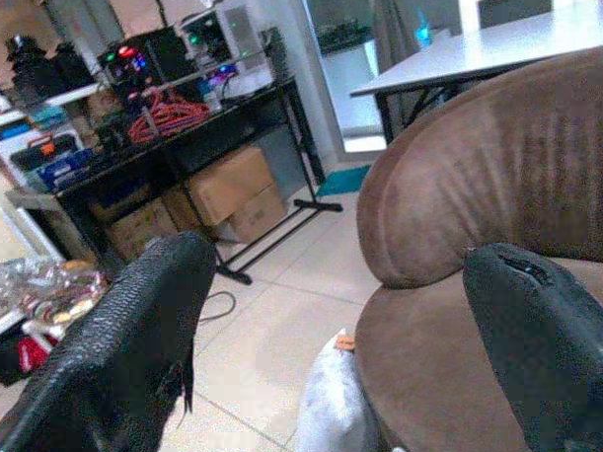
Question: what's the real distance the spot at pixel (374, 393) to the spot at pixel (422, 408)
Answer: Best guess: 10.6 centimeters.

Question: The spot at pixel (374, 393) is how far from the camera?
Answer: Approximately 70.2 centimeters.

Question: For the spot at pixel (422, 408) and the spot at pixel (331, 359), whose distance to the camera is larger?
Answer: The farther one is the spot at pixel (331, 359).

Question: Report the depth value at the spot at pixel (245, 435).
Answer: I'd estimate 114.6 centimeters.

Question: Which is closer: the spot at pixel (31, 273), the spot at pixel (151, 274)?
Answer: The spot at pixel (151, 274) is the nearer one.

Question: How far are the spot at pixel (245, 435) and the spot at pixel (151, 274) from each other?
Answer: Around 123.3 centimeters.

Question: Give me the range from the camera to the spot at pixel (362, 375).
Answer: Close to 75.0 centimeters.

